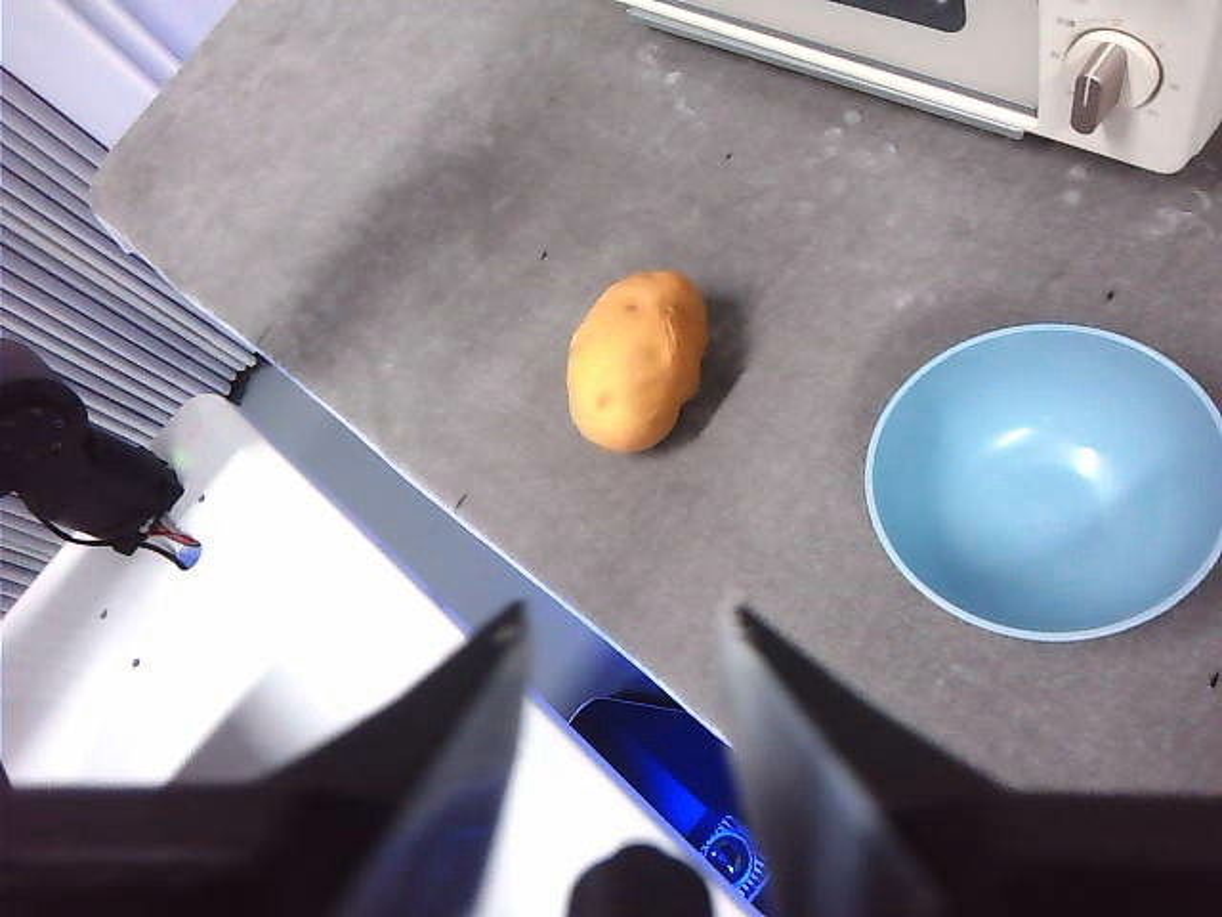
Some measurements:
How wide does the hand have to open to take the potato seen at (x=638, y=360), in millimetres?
I'd put it at 66 mm.
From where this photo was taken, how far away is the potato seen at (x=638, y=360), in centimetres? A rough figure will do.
The camera is 40 cm from the potato seen at (x=638, y=360).
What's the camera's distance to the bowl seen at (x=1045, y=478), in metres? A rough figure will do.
Close to 0.36 m.
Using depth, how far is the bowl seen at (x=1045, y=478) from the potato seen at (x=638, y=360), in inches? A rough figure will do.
Estimated: 7 in.
